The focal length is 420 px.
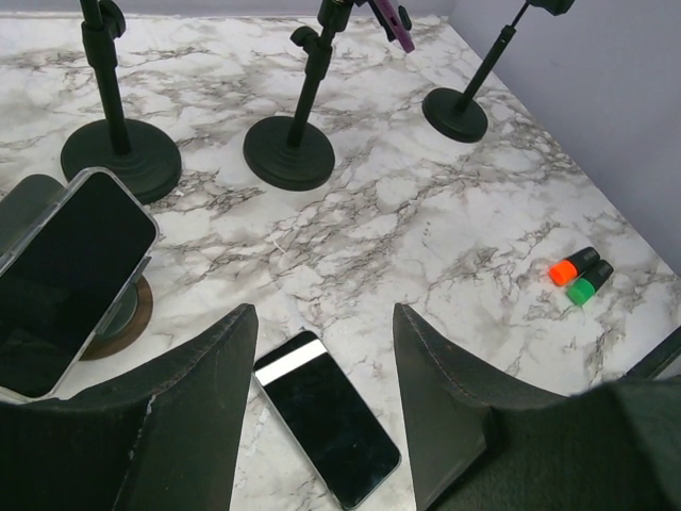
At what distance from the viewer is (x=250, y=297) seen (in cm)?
40.5

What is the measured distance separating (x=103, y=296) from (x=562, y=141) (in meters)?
0.77

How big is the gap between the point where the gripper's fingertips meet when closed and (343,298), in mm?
288

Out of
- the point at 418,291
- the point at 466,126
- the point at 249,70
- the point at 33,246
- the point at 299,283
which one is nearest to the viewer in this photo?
the point at 33,246

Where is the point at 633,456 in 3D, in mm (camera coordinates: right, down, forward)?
(22, 15, 32)

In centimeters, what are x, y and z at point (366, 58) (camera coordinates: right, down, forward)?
(3.7, -33.6, 68.8)

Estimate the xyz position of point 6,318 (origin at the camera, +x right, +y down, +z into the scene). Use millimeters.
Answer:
(-195, 34, 238)

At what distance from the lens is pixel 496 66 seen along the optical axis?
0.82 m

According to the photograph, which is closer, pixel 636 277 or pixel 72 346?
pixel 72 346

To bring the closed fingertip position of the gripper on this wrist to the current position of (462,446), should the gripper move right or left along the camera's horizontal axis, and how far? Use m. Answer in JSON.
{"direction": "right", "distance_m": 0.025}

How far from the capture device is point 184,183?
0.45 meters

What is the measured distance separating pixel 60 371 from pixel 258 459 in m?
0.16

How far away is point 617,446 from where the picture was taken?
0.03 m

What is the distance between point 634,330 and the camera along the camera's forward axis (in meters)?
0.55

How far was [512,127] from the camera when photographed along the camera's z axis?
28.27 inches

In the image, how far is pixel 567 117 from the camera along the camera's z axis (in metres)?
0.74

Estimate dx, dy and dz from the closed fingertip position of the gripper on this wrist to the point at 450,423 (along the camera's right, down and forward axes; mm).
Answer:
(25, 9, -78)

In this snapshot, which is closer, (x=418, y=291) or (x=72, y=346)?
(x=72, y=346)

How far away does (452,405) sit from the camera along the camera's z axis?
0.07m

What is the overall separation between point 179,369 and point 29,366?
0.23 m

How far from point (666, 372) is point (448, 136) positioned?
17.11 inches

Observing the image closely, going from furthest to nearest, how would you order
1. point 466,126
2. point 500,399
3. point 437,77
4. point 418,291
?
point 437,77, point 466,126, point 418,291, point 500,399

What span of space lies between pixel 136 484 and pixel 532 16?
0.91 metres

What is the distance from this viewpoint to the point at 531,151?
27.39 inches

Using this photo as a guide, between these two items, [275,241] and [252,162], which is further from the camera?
[252,162]

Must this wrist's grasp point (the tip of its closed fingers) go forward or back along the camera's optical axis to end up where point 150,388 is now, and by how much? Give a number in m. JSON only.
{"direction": "back", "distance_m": 0.073}

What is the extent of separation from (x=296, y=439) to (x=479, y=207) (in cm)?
39.7
